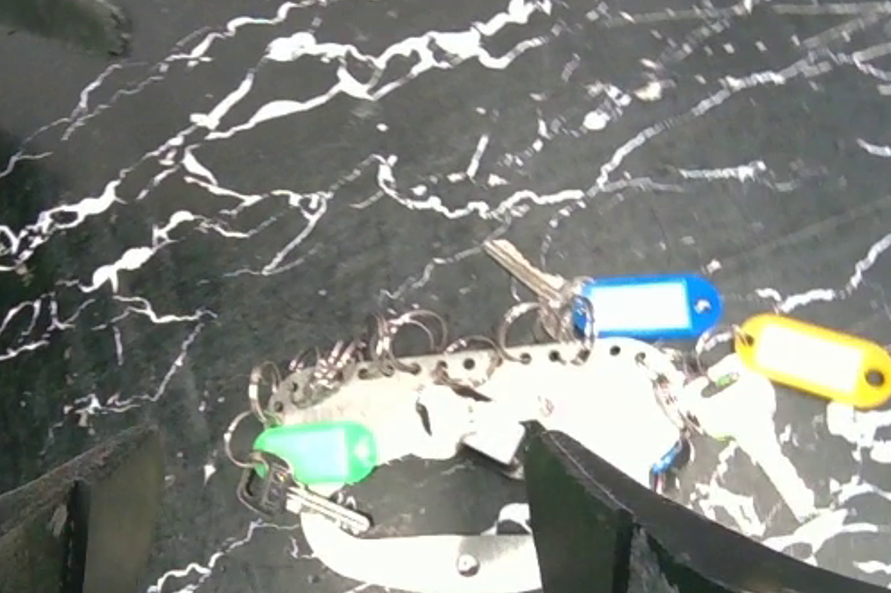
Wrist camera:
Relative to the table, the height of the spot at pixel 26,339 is 0 millimeters.
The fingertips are 135 millimeters off the table.
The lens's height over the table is 278 millimeters.
